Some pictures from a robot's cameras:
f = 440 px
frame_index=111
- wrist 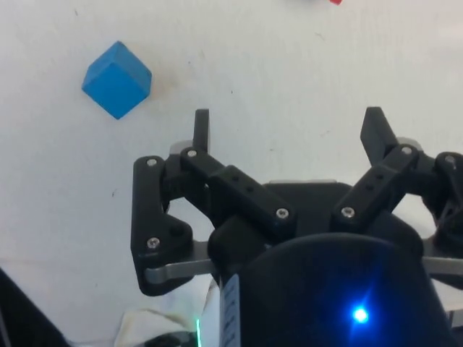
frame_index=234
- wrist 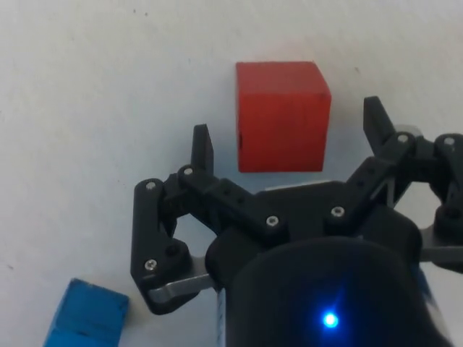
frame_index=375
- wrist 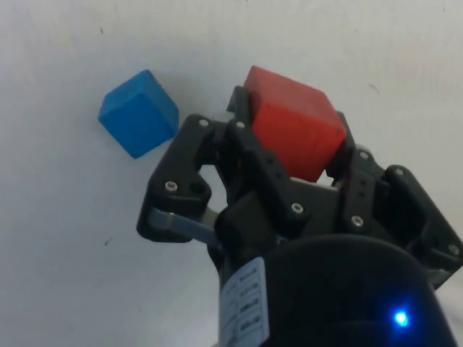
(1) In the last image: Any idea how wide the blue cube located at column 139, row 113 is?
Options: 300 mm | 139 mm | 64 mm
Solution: 64 mm
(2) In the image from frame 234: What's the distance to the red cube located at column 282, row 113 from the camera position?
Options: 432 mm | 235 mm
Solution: 235 mm
